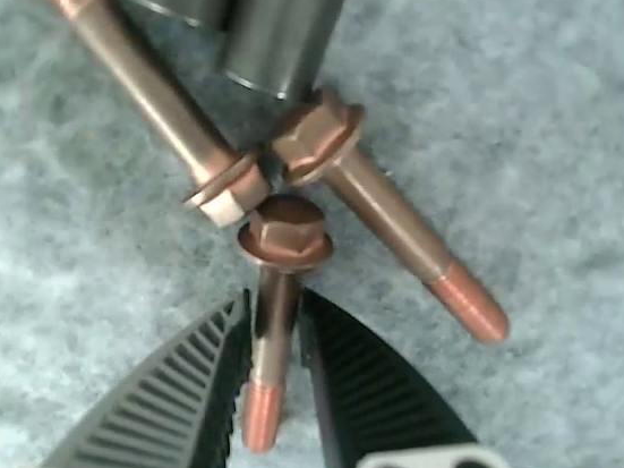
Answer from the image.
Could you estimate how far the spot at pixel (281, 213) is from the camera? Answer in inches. 4.0 inches
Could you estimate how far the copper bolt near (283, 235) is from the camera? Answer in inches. 3.9 inches
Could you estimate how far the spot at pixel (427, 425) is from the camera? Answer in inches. 3.3 inches
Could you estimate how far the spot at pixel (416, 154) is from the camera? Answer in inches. 4.3 inches
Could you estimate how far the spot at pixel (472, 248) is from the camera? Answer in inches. 4.7 inches
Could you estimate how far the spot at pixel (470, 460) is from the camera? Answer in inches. 2.8 inches
